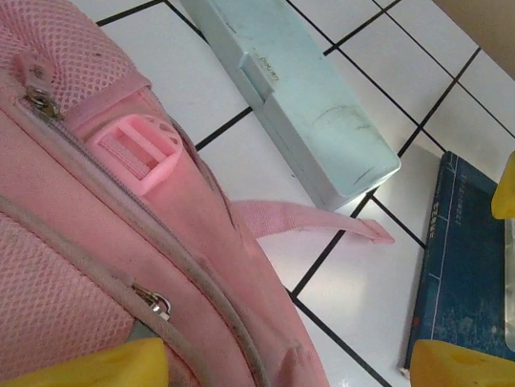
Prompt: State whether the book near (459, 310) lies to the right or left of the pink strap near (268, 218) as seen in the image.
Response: right

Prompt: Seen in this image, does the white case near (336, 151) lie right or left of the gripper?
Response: right

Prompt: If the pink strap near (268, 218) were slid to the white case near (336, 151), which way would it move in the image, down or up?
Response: up

